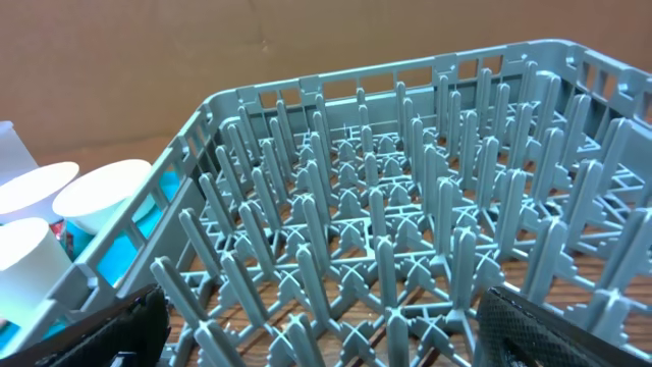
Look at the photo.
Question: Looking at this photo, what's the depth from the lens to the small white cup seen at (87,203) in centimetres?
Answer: Around 39.5 centimetres

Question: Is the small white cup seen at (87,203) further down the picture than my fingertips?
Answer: No

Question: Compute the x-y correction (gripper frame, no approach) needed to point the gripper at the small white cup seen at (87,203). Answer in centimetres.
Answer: 28.7 centimetres left and 11.6 centimetres down

